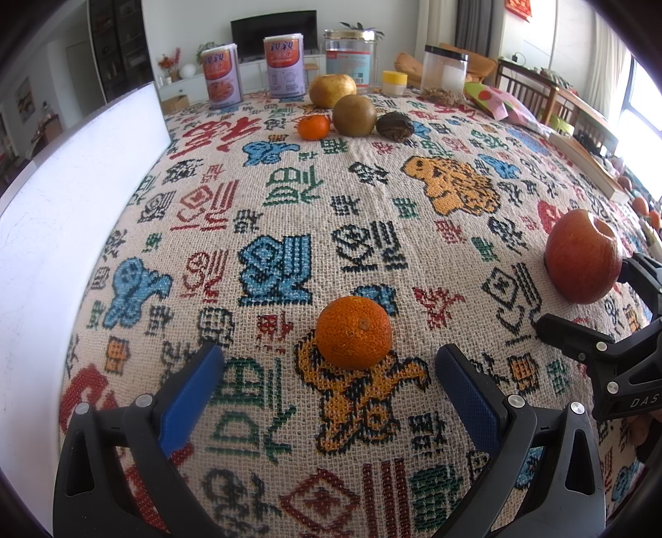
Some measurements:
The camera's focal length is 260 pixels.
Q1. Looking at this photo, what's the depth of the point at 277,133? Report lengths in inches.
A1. 10.2 inches

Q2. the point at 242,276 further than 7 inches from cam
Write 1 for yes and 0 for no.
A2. 0

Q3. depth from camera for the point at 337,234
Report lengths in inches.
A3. 6.2 inches

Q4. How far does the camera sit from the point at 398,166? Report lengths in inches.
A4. 8.2 inches

